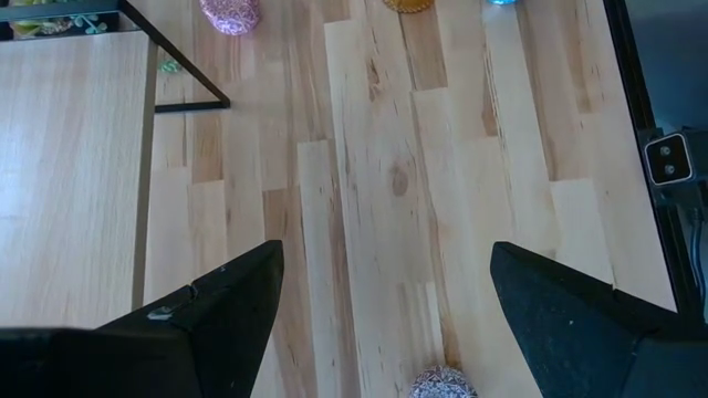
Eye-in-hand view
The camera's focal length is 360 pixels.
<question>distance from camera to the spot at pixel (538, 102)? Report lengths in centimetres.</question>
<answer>around 39 cm</answer>
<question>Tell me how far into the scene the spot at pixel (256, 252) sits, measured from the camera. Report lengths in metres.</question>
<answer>around 0.10 m</answer>
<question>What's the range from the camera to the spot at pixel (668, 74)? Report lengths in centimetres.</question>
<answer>around 38 cm</answer>
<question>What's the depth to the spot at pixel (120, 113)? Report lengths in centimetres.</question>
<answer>around 27 cm</answer>
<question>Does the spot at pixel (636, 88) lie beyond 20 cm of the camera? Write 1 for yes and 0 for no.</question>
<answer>1</answer>
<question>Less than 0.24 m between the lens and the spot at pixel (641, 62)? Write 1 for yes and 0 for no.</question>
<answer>0</answer>
